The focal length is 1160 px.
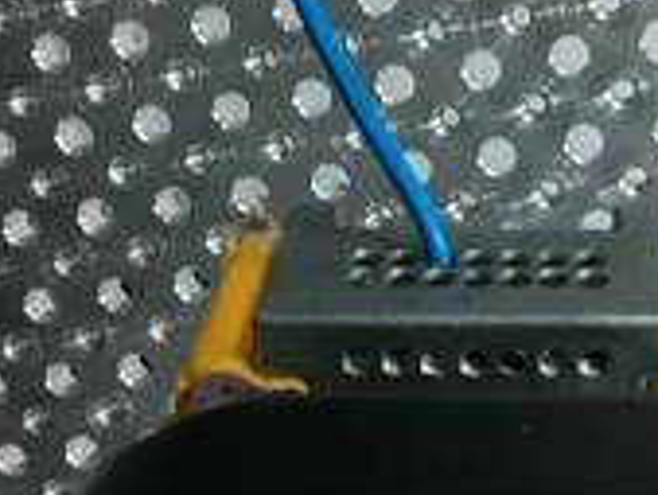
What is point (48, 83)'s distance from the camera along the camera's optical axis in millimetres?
289

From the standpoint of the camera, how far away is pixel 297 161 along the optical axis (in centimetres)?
27.8

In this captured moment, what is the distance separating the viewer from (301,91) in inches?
10.72

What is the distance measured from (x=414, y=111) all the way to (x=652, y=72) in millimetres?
55

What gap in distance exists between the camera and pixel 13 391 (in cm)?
31.5

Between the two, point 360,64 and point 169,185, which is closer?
point 360,64

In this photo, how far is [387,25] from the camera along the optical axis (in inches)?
10.35

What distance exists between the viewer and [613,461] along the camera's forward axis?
3.19 inches

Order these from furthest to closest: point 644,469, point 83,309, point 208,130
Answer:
point 83,309 > point 208,130 > point 644,469

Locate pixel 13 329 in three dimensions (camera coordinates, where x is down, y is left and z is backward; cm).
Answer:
(2.1, 7.9, -31.0)

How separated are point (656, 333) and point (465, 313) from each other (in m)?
0.019

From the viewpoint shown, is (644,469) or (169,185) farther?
(169,185)

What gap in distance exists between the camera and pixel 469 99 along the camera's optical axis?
0.263 m

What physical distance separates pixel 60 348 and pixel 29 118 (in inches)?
2.32

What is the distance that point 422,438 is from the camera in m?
0.085

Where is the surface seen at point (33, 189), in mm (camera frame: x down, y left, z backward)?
(-15, 72, -298)

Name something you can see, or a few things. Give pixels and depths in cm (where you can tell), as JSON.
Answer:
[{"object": "connector", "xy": [465, 313], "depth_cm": 11.6}, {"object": "cable", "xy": [313, 21]}]

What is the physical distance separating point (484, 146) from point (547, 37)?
0.029m
